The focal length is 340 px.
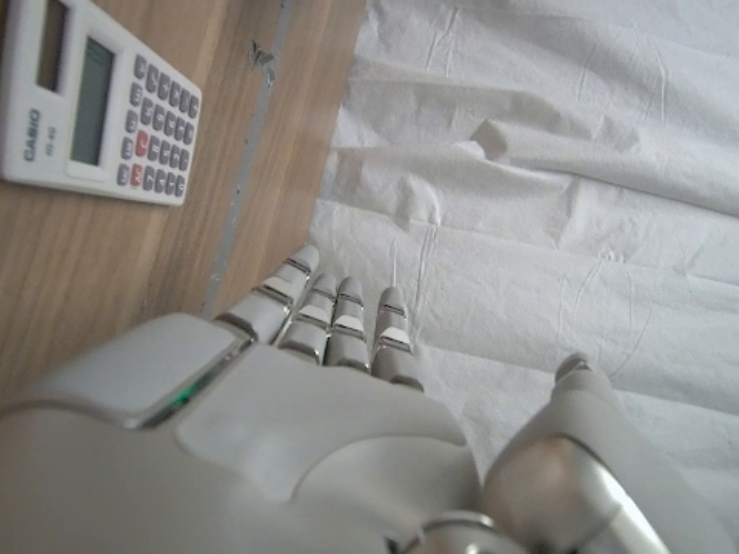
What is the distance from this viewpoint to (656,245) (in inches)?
20.86

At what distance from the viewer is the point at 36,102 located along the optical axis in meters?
0.12

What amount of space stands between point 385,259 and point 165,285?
349 millimetres

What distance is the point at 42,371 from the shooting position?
0.14 metres

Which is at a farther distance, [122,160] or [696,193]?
[696,193]

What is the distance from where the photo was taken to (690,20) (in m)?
0.54

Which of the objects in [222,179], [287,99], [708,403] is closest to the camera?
[222,179]

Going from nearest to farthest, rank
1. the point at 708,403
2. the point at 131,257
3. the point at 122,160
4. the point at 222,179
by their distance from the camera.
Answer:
the point at 122,160 → the point at 131,257 → the point at 222,179 → the point at 708,403

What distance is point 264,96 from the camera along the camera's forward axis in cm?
27.9

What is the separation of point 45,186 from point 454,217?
19.01 inches

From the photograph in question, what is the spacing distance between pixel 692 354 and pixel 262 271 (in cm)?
66.7

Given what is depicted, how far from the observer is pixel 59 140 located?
125mm

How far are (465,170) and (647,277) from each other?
34.7 centimetres

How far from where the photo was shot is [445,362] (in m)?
0.51

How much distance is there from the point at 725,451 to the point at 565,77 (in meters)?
0.63

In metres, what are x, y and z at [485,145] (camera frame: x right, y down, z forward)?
(0.189, -0.195, 0.535)

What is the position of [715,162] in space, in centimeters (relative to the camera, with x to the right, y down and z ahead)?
(58.1, -17.9, 51.8)

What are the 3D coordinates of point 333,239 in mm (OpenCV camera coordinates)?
(-52, -53, 533)

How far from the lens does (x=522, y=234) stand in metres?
0.54

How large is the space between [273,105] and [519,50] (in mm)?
468

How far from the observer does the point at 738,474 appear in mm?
492

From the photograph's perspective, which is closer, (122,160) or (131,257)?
(122,160)

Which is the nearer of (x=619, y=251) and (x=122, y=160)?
(x=122, y=160)
